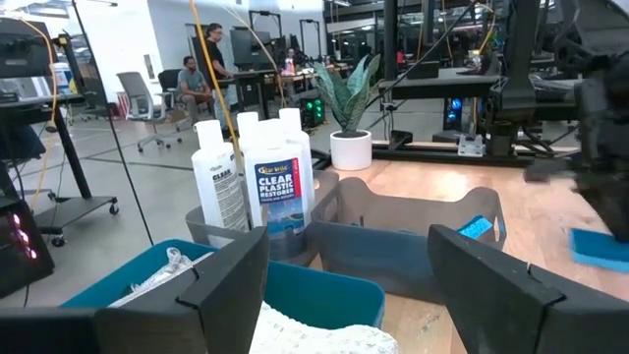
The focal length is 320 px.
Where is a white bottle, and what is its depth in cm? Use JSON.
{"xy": [273, 165], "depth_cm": 33.9}
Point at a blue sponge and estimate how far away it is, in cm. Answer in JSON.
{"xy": [597, 250], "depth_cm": 36.4}
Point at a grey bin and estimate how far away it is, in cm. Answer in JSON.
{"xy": [376, 251], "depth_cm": 31.9}
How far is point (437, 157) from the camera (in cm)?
71.9
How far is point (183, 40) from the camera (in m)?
5.539
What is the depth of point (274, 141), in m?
0.337
